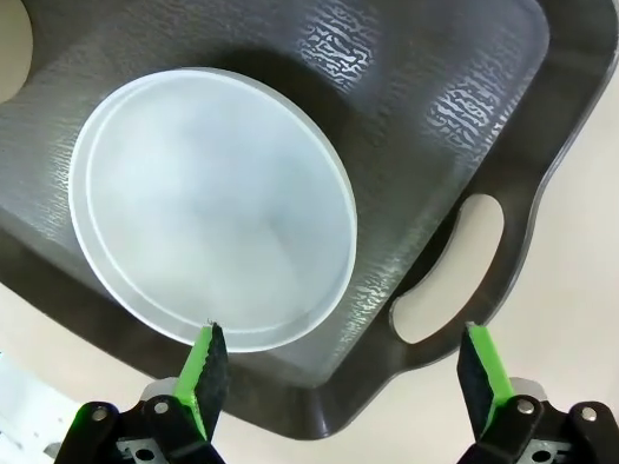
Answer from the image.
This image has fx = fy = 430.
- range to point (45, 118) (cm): 20
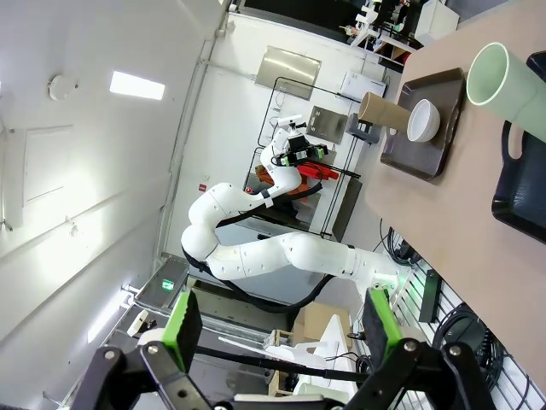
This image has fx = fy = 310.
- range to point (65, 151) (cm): 173
